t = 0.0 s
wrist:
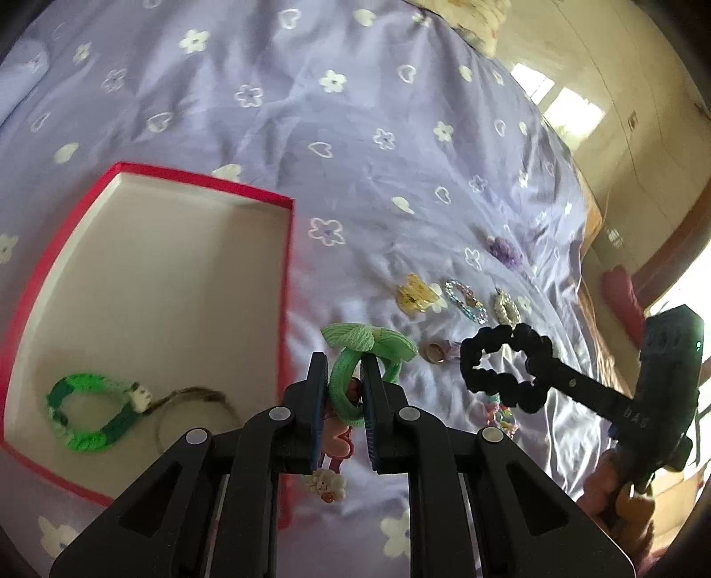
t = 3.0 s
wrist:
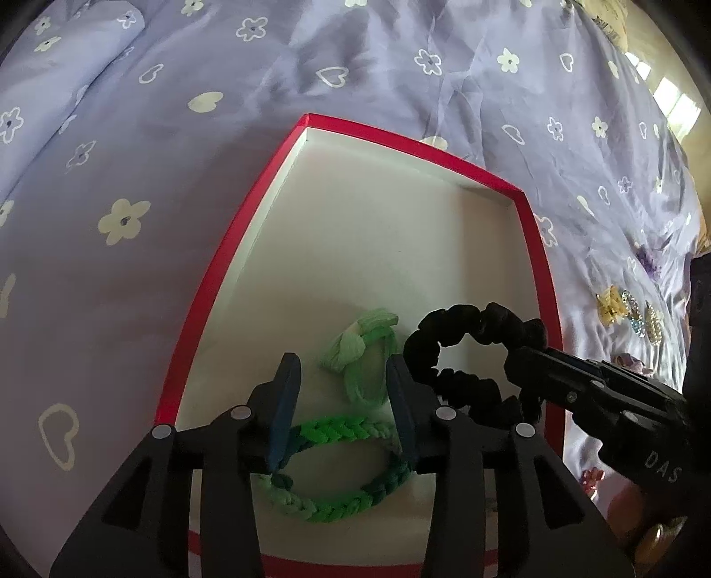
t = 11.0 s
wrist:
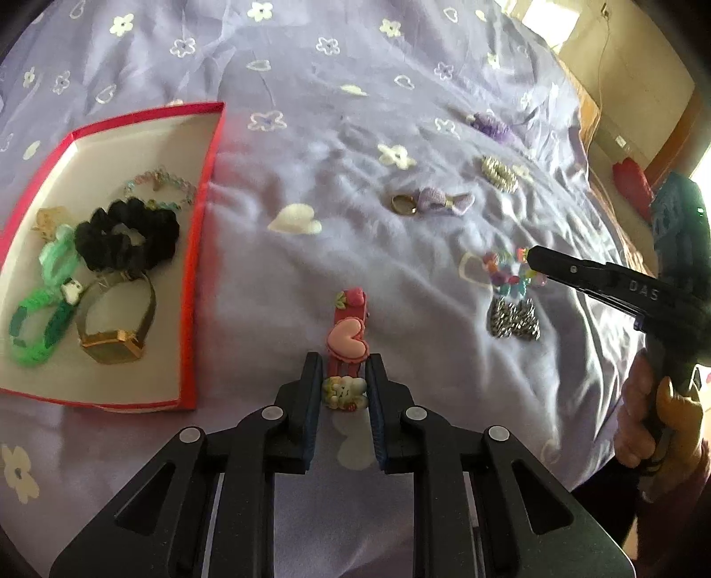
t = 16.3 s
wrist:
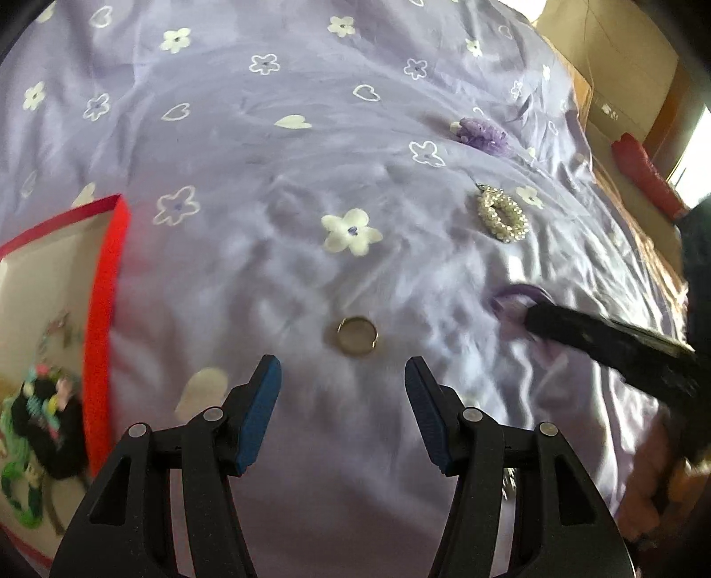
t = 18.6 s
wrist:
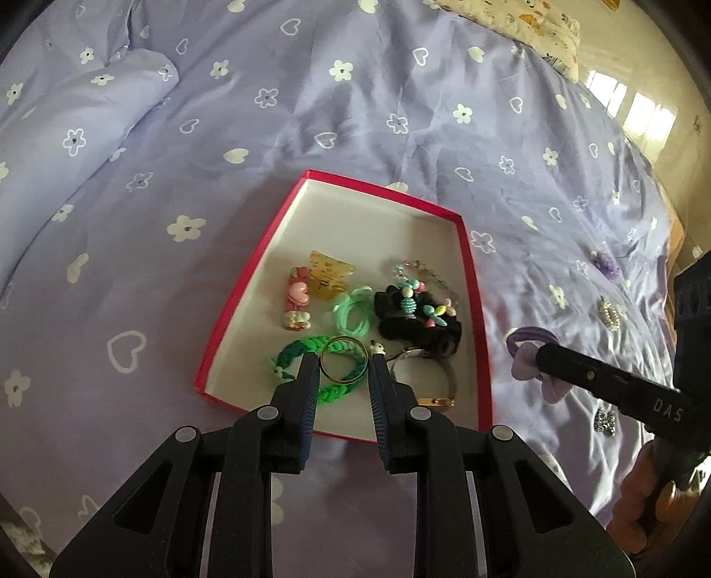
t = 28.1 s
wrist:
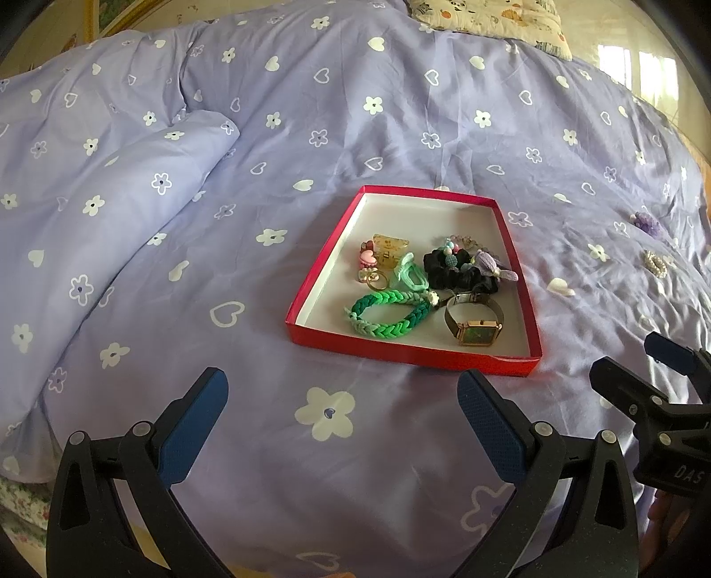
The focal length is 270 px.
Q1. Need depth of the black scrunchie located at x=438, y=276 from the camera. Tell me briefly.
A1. It's 10 inches away.

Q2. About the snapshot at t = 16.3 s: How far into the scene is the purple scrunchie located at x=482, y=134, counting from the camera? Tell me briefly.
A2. 11 inches from the camera.

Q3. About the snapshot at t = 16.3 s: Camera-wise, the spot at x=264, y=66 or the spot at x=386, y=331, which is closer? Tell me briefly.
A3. Going with the spot at x=386, y=331.

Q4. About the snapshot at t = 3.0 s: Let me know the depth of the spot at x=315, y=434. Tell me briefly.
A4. About 4 inches.

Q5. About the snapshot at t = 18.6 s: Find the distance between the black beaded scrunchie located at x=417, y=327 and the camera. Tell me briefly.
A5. Depth: 9 inches.

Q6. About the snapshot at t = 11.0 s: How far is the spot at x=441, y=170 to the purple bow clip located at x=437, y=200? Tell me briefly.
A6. Close to 3 inches.

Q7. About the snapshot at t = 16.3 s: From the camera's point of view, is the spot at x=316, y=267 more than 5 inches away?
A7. Yes.

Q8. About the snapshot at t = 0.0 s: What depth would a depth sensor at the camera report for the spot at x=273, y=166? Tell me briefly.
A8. That's 13 inches.

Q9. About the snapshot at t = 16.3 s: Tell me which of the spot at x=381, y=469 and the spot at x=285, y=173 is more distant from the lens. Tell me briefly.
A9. The spot at x=285, y=173 is more distant.

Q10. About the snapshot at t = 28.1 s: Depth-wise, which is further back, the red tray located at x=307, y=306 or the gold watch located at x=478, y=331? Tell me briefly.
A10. The red tray is deeper.

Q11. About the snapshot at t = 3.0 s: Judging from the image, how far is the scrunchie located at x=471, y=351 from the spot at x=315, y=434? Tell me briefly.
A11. The distance is about 4 inches.

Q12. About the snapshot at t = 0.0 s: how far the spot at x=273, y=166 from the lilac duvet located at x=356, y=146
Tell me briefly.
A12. Looks like 6 inches.

